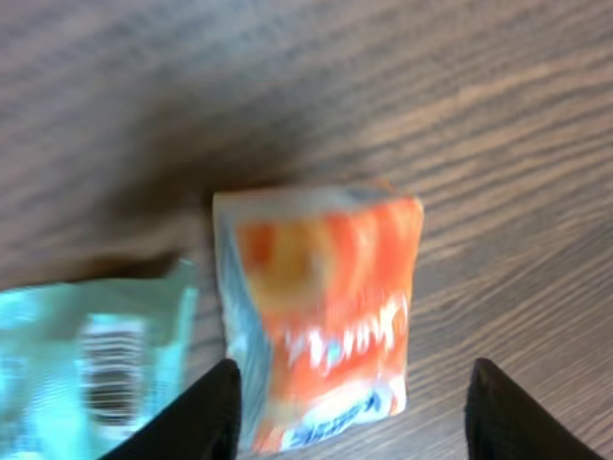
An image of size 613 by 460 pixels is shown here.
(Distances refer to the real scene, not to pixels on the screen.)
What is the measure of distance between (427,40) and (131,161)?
9.8 cm

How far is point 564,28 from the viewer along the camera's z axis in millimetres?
142

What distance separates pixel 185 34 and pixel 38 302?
85 millimetres

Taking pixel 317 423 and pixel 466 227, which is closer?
pixel 317 423

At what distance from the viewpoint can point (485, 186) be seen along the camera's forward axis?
0.15 meters

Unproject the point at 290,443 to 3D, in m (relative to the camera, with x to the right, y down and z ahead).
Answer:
(-0.004, 0.061, 0.122)

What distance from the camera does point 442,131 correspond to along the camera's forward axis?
143mm

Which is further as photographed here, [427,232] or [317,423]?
[427,232]

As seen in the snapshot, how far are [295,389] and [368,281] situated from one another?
0.04 m

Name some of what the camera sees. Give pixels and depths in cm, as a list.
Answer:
- teal packet [44,376]: 11.3 cm
- small orange packet [319,316]: 11.3 cm

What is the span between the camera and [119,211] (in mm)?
130

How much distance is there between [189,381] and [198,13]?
0.11m

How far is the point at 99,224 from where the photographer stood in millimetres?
130

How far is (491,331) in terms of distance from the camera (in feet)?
0.55

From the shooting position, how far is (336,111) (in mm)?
135

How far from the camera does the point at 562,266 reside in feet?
0.55

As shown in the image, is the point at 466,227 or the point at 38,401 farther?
the point at 466,227

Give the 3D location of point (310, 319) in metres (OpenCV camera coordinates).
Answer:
(0.001, 0.023, 0.113)
